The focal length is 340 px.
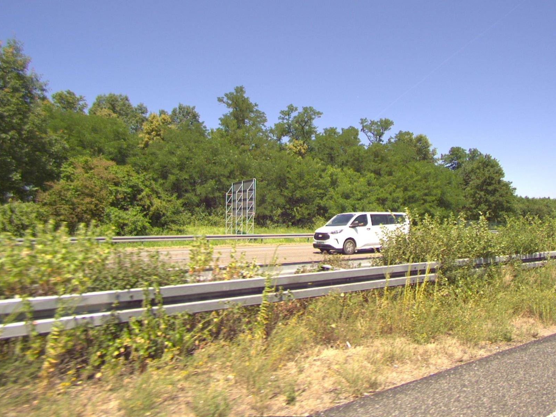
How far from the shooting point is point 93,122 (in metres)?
30.3

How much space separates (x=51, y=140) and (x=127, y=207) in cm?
645

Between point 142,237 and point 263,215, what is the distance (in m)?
19.0

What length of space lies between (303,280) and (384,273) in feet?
4.87

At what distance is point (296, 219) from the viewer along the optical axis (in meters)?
39.1

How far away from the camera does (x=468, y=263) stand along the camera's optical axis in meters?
5.91

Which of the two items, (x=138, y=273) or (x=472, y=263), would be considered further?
(x=472, y=263)

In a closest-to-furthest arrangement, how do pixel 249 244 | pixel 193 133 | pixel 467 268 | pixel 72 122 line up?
pixel 467 268, pixel 249 244, pixel 72 122, pixel 193 133

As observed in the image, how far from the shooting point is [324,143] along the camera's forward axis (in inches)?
2346

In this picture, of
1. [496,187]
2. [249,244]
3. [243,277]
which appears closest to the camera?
[243,277]

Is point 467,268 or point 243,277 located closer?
point 243,277

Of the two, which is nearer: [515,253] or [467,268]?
[467,268]

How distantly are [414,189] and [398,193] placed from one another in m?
3.67

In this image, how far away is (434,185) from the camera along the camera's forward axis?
1744 inches

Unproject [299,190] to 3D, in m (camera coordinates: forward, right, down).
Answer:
(37.54, 2.39, -1.84)

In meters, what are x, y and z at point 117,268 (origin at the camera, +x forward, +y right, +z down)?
(3.39, -1.58, 0.57)

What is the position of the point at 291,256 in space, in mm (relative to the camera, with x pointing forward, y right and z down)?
(13639, 551, 1850)

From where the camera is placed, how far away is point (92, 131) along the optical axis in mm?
31514

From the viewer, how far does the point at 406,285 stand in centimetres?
529

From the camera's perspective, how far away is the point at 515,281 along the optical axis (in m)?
6.04

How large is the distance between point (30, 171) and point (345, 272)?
24.4 metres

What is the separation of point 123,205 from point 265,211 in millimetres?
14685

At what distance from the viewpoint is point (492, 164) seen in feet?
194
